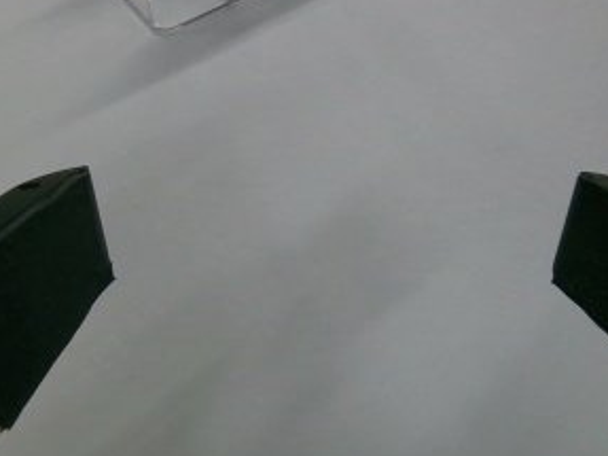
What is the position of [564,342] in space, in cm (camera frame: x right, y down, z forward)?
(10.0, 4.4, 17.4)

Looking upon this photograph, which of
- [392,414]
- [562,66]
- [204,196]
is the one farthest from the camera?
[562,66]

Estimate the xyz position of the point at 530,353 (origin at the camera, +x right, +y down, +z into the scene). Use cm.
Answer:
(8.5, 4.7, 17.1)

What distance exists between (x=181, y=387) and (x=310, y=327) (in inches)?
1.93

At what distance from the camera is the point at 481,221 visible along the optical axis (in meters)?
0.195

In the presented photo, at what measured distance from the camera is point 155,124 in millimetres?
201

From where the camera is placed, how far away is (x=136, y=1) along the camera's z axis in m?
0.232

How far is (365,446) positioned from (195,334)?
0.070 meters

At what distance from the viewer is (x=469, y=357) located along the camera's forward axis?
0.169 m

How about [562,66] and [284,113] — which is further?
[562,66]

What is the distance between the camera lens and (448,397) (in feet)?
0.531

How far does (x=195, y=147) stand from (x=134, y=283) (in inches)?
2.52

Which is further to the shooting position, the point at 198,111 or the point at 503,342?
the point at 198,111

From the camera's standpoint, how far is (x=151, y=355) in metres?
0.159

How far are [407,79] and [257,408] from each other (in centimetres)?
16.7

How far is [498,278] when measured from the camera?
185 mm

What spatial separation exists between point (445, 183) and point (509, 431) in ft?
0.331

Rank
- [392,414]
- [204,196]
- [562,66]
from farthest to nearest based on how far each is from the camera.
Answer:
[562,66], [204,196], [392,414]

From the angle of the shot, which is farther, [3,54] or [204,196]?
[3,54]

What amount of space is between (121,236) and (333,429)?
105 mm

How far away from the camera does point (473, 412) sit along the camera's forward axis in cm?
16.0

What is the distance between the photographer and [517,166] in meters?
0.210

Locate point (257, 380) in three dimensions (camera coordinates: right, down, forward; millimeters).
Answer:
(-16, 53, 159)
